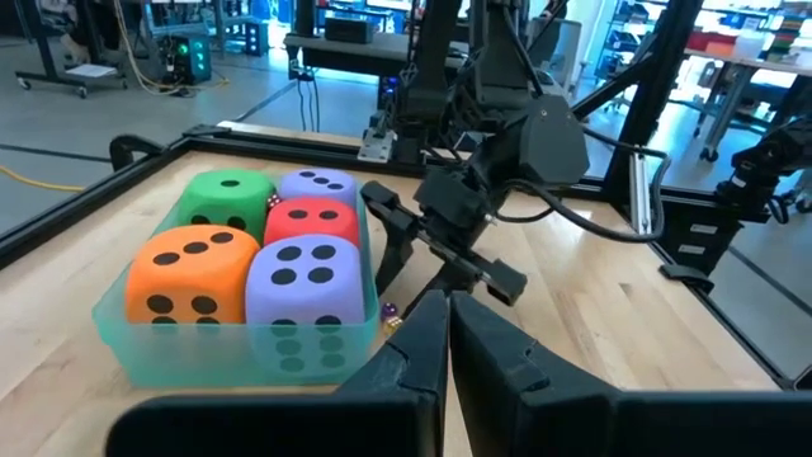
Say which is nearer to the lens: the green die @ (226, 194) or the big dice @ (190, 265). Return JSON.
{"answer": "big dice"}
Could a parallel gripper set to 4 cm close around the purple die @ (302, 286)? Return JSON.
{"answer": false}
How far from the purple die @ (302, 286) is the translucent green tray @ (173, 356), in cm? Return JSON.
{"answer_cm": 10.6}
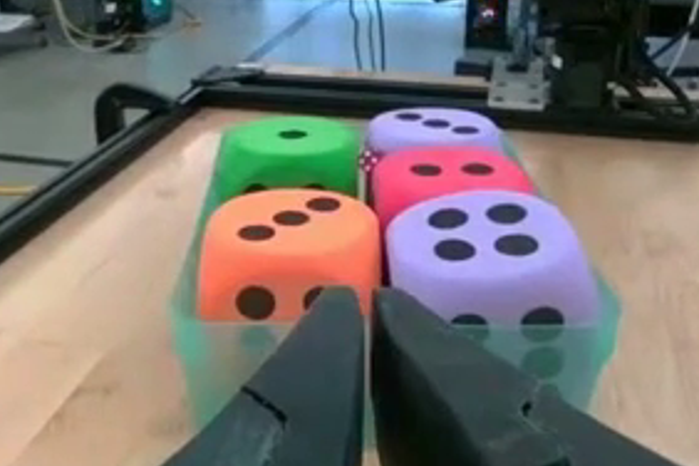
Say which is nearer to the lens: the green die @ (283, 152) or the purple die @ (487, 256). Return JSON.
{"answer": "purple die"}
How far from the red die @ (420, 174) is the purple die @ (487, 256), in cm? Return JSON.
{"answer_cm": 10.5}
